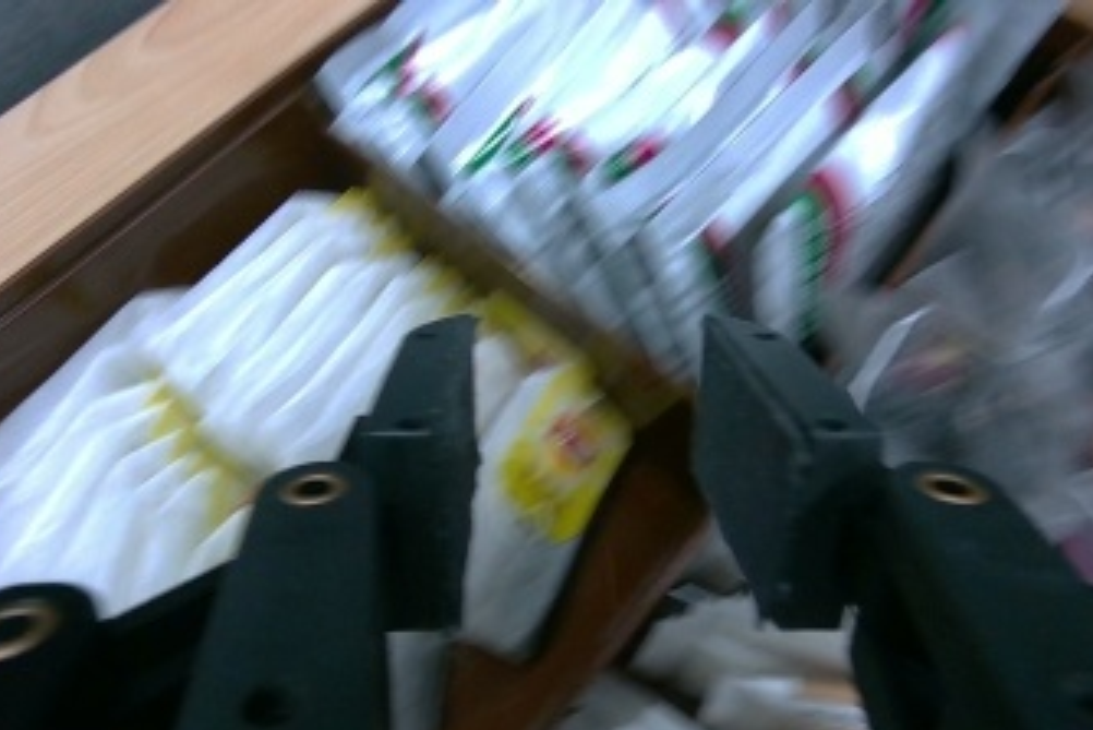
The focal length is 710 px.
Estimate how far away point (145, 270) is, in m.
0.15
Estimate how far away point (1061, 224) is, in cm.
14.1
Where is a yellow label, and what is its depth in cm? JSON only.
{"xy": [561, 459], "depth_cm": 15.5}
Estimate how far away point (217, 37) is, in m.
0.25
